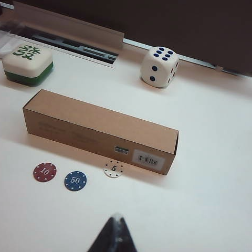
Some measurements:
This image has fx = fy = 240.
Prompt: Can you see whether the white chip at pixel (x=114, y=169) or the surface at (x=157, y=57) is farther from the camera?
Response: The surface at (x=157, y=57)

Prompt: What's the distance to the box at pixel (x=100, y=129) from the camera position, in inches? Round it.
Response: 17 in

Prompt: Where along the depth axis is the red chip at pixel (x=44, y=171), counting from the camera, in inches? Round it.
Response: 17 in

Prompt: Let me know the depth of the surface at (x=157, y=66). I need it in inches. Round it.
Response: 24 in

Prompt: How far off is the surface at (x=199, y=167) from whoever took this picture, in inches? Round it.
Response: 20 in

